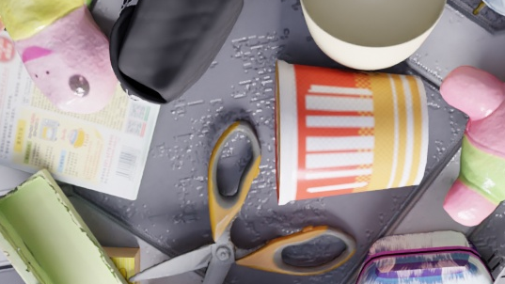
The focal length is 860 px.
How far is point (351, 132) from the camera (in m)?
0.689
